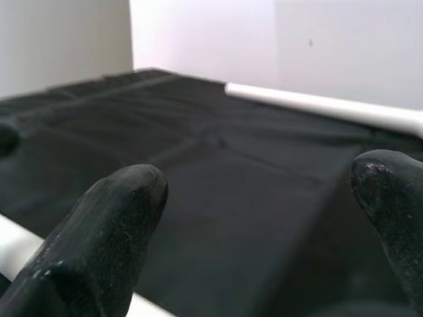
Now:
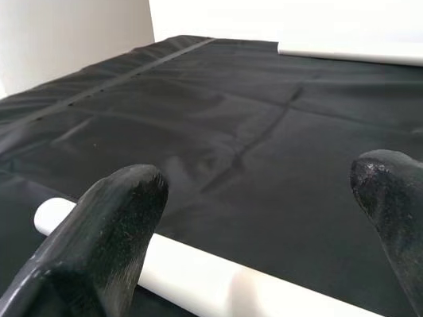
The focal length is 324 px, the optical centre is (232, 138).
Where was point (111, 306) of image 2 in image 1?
on the gripper
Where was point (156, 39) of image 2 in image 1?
[131, 69]
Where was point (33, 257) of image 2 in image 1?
on the gripper
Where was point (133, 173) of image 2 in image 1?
on the gripper
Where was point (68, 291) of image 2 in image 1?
on the gripper
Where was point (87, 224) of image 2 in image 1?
on the gripper
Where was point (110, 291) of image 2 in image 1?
on the gripper
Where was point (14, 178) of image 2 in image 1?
out of view
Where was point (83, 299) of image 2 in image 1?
on the gripper
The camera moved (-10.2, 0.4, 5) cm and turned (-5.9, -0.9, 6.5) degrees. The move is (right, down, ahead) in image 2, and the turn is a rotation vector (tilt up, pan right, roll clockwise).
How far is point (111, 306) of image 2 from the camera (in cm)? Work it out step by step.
In image 1: it moves with the camera, so can't triangulate
Depth by eye ≈ 6.6 cm
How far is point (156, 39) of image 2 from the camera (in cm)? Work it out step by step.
In image 1: (131, 69)
Lens distortion: small
Without the rotation = (131, 69) rotated by (5.9, 0.9, -6.5) degrees = (125, 46)
Shift in x = 125 − 156 = -31 px
Pixels from centre = 125 − 232 = -107 px
Depth = (focal length × move right − pixels from centre × move ahead) ÷ shift = (324 × (-10.2) − (-107) × 5) ÷ (-31) = (-3304.8 − (-535)) ÷ (-31) = -2769.8 ÷ (-31) = 89.3 cm
